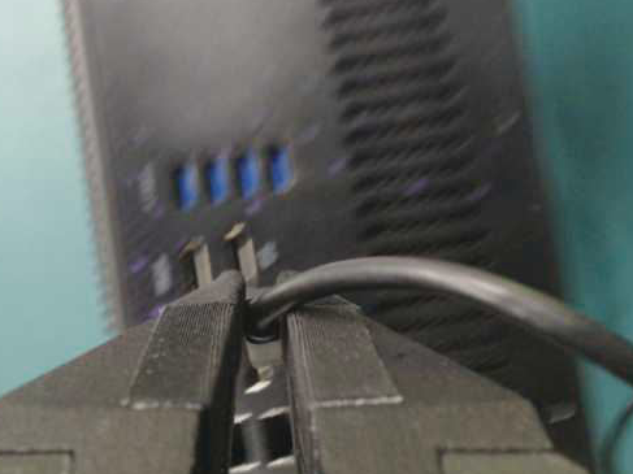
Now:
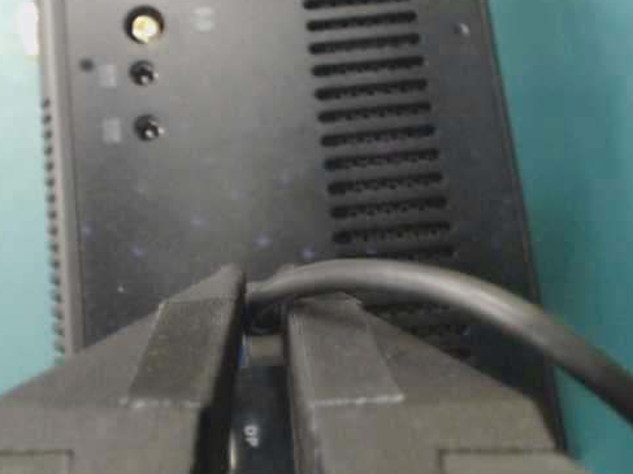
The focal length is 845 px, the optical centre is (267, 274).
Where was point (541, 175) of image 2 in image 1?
[575, 31]
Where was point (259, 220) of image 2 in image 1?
[259, 60]
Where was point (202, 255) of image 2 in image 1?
[209, 97]
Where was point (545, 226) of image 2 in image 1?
[581, 82]
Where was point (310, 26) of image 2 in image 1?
out of view
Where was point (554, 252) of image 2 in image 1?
[592, 107]
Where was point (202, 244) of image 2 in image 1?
[208, 88]
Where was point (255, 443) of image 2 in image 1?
[269, 264]
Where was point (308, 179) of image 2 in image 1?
[303, 18]
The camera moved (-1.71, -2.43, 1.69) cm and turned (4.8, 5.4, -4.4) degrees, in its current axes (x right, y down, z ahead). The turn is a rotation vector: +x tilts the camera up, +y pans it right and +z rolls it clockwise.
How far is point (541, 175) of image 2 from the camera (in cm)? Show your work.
Same point in image 1: (575, 31)
Lens distortion: small
Corrected for the turn = (575, 31) rotated by (-4.8, -5.4, 4.4) degrees = (497, 132)
Parallax in x = 497 − 541 = -44 px
Pixels from centre = 497 − 267 = 230 px
Depth = (focal length × move right − pixels from centre × move ahead) ÷ parallax = (845 × (-1.71) − 230 × 1.69) ÷ (-44) = (-1444.95 − 388.7) ÷ (-44) = -1833.65 ÷ (-44) = 41.7 cm
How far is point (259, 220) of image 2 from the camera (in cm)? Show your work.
Same point in image 1: (259, 60)
Lens distortion: small
Corrected for the turn = (259, 60) rotated by (-4.8, -5.4, 4.4) degrees = (194, 130)
Parallax in y = 130 − 220 = -90 px
Pixels from centre = 130 − 274 = -144 px
Depth = (focal length × move down − pixels from centre × move ahead) ÷ parallax = (845 × (-2.43) − (-144) × 1.69) ÷ (-90) = (-2053.35 − (-243.36)) ÷ (-90) = -1809.99 ÷ (-90) = 20.1 cm
